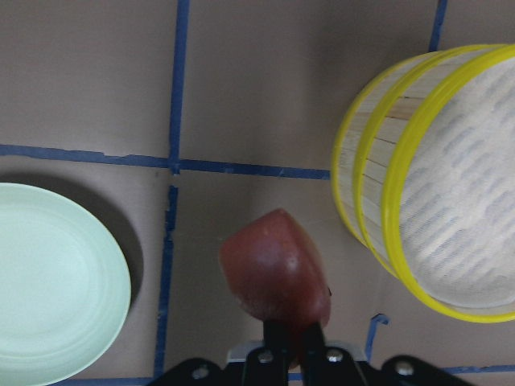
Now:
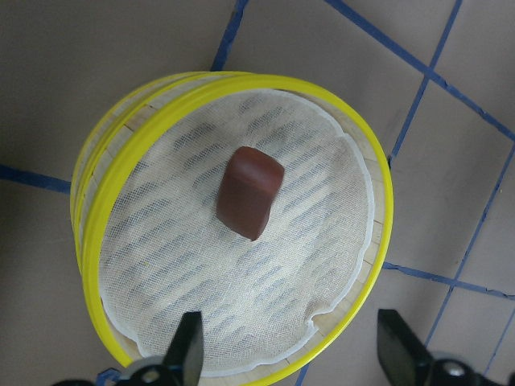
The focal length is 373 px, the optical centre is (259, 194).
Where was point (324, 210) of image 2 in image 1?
out of view
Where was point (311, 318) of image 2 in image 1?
out of view
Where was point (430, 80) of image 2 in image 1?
out of view
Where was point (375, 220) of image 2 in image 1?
out of view
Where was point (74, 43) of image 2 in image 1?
[322, 63]
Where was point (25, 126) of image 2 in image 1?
[296, 133]
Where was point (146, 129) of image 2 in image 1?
[424, 113]
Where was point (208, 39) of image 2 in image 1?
[419, 29]
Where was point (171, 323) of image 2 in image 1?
[434, 267]
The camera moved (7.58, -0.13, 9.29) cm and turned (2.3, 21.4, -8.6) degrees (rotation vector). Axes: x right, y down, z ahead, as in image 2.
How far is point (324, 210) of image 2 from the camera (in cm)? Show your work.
Match in image 1: out of view, so can't triangulate
Depth ≈ 30.1 cm
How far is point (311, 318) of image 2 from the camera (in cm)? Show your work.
Match in image 1: out of view, so can't triangulate
Depth ≈ 31.1 cm
